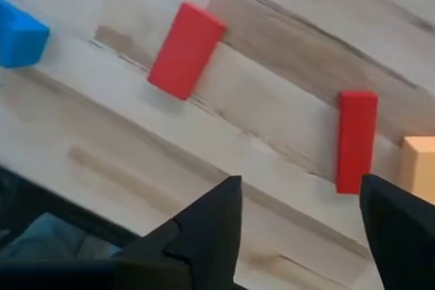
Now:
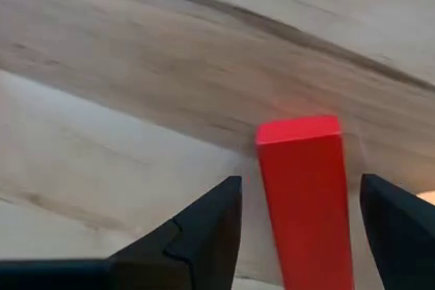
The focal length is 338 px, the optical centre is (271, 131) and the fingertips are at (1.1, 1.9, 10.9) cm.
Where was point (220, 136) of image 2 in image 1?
[321, 94]
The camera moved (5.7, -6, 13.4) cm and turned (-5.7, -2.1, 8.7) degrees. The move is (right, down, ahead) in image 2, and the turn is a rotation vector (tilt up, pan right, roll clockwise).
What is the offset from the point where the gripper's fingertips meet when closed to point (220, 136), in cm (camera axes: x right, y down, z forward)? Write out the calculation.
In image 1: (321, 94)
Lens distortion: small
With the camera's turn undone = (321, 94) rotated by (5.7, 2.1, -8.7) degrees = (326, 51)
Shift in x = 326 - 220 = 106 px
Pixels from centre = 326 - 271 = 55 px
Depth = (focal length * move right - pixels from centre * move ahead) / shift = (338 * 5.7 - 55 * 13.4) / 106 = (1926.6 - 737) / 106 = 1189.6 / 106 = 11.2 cm
Right of the camera = (x - centre x) * depth / focal length = (220 - 271) * 11.2 / 338 = -1.7 cm
Down from the camera = (y - centre y) * depth / focal length = (136 - 131) * 11.2 / 338 = 0.2 cm
From the fingertips = (right, down, depth) - fingertips = (-1.7, 0.2, 11.2) - (1.1, 1.9, 10.9) = (-2.8, -1.7, 0.3) cm
Would closing now pinch that exact spot? maybe
